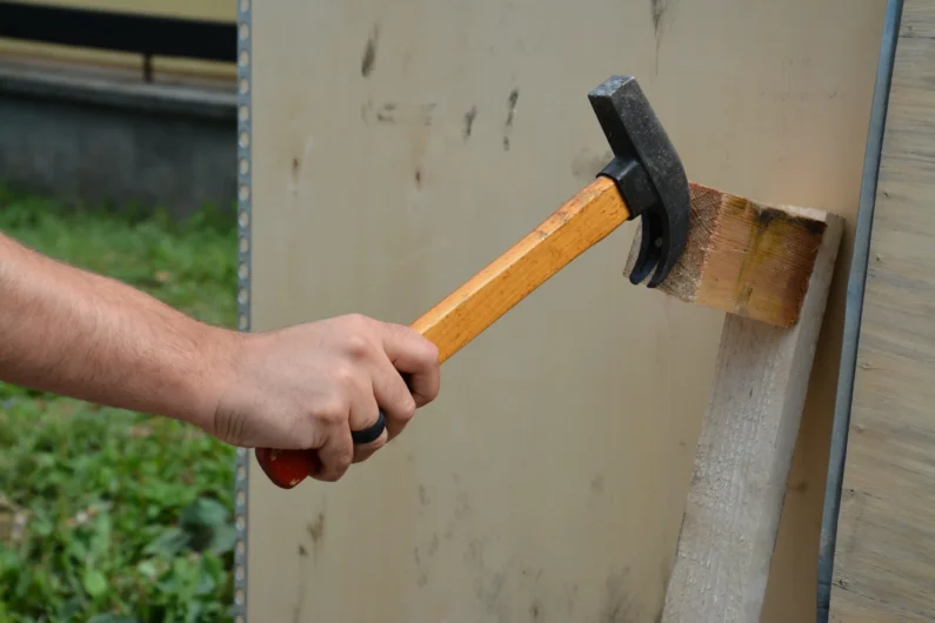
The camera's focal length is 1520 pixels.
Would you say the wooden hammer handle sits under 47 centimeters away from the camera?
No.
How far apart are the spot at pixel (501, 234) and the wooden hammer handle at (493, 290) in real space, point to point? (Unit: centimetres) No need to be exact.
Approx. 21 centimeters.
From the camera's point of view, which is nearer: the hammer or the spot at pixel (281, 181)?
The hammer.
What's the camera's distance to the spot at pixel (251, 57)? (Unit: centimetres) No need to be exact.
Approx. 113 centimeters.
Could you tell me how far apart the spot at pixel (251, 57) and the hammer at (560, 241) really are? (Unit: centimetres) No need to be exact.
Approx. 38 centimeters.
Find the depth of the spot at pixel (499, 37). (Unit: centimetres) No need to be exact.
Approx. 101 centimeters.
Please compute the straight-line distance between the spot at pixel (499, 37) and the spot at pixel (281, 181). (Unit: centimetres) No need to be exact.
Approx. 23 centimeters.
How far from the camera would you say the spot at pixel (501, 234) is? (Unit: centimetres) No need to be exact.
Approx. 104 centimeters.
